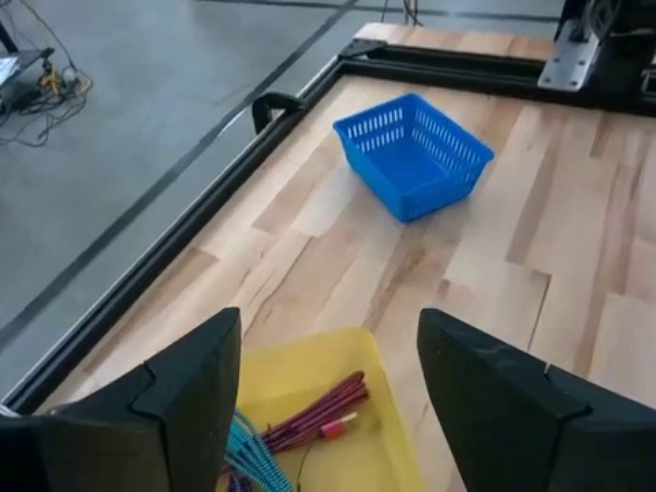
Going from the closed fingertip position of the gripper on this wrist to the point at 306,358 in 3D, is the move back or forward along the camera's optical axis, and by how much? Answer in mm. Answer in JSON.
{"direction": "forward", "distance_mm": 247}

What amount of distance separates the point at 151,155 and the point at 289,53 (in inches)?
43.68

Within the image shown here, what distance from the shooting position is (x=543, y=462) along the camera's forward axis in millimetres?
65

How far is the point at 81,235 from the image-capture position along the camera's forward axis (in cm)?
179.5

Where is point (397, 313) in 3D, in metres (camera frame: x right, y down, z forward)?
(0.063, 0.063, 0.415)

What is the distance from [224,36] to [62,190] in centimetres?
161.8

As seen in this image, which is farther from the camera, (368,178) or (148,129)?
(148,129)

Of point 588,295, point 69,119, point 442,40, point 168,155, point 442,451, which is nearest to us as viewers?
point 442,451

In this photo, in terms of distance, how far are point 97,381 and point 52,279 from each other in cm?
151.4

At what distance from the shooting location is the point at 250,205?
531mm

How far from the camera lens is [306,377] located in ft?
1.203

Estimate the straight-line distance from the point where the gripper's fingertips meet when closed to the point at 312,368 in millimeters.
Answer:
265

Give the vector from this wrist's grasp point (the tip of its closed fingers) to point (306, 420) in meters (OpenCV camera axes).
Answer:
(-0.018, 0.115, 0.233)

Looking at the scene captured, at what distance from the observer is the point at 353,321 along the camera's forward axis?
413 millimetres

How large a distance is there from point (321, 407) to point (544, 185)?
13.64 inches

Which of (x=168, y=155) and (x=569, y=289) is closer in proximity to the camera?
(x=569, y=289)

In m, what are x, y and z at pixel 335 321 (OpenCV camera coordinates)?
(0.006, 0.071, 0.415)

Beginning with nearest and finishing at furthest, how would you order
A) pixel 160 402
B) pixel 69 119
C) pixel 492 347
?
pixel 160 402 < pixel 492 347 < pixel 69 119

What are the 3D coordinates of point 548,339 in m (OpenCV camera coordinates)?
(0.184, 0.078, 0.384)

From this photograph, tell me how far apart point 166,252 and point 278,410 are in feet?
0.731

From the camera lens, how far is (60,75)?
111.35 inches

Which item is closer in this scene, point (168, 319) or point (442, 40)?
point (168, 319)

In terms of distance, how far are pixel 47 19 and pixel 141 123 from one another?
7.341 feet

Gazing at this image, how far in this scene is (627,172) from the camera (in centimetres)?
50.2

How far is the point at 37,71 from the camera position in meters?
2.816

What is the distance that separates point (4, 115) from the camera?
259.3cm

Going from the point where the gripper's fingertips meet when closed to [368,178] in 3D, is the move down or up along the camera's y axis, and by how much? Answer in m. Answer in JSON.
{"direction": "up", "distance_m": 0.096}
